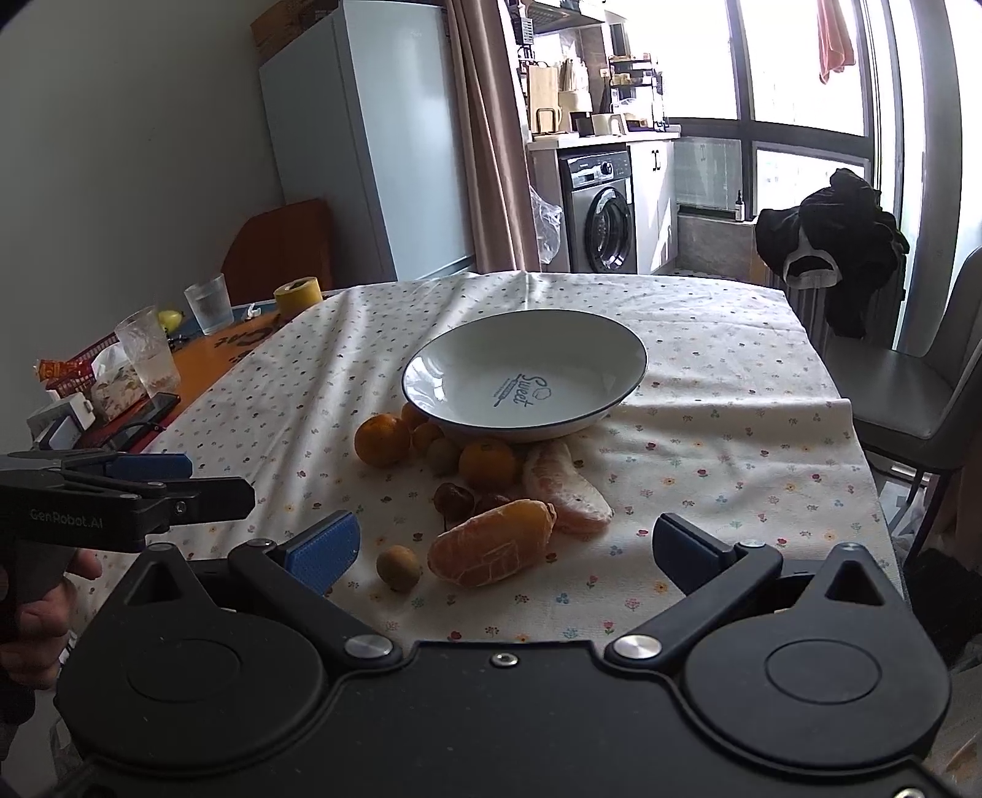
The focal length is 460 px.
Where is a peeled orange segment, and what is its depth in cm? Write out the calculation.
Location: (491, 543)
Edges: (432, 572), (556, 518)
Size in pixels = √((556 - 432)² + (572 - 518)²) = 135 px
Physical size ≈ 7.6 cm
Depth = focal length · physical size / size in pixels = 460 · 7.6 / 135 = 25.9 cm
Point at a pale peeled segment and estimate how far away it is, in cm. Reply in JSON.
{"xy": [564, 485], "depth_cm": 28.5}
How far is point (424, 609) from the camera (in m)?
0.240
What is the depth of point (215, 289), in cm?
72.7
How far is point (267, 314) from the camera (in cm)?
76.2
